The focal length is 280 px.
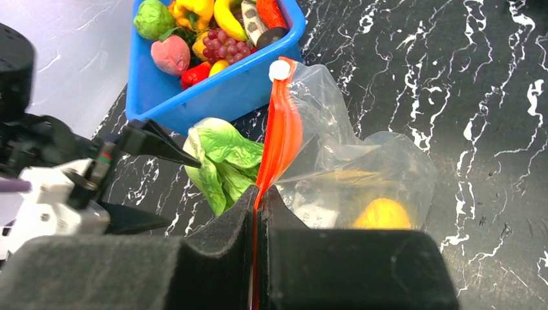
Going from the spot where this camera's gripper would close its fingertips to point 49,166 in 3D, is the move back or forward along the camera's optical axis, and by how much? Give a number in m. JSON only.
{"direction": "forward", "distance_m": 0.074}

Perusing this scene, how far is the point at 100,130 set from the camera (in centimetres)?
68.4

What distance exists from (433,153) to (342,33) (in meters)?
0.279

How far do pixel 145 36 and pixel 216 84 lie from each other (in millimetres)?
257

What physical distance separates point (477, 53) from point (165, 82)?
0.524m

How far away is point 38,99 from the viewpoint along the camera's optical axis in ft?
2.005

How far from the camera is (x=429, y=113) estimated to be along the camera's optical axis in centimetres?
38.2

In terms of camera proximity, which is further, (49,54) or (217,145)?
(49,54)

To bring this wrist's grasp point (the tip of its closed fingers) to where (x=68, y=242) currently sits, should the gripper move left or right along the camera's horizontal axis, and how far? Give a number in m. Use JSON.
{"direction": "left", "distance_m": 0.016}

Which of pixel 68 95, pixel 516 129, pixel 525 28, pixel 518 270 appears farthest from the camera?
pixel 68 95

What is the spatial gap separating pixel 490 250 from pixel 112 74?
84.1 centimetres

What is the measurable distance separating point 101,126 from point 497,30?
0.813 m

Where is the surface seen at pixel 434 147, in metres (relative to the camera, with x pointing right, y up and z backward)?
(0.207, 0.013, -0.360)

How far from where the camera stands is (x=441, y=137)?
0.362 meters

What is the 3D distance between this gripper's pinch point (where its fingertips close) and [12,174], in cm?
21.4

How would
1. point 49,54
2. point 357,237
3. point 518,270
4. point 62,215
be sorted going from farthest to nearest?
point 49,54
point 518,270
point 62,215
point 357,237

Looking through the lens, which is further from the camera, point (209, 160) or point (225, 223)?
point (209, 160)

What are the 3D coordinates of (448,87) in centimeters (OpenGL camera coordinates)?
(24.2, 9.8, -38.6)

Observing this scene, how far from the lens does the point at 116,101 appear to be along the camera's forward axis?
710 millimetres

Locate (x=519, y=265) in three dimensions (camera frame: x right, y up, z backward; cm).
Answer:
(24.7, -10.8, -28.0)

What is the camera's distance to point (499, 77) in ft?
1.197

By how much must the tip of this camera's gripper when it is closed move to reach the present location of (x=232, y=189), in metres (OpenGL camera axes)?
(-0.049, -0.026, -0.230)

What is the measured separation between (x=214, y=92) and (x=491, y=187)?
37.5cm

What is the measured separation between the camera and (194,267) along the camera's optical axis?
0.035m

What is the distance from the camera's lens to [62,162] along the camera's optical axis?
0.227m

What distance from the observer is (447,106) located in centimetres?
37.6

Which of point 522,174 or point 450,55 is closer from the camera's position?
point 522,174
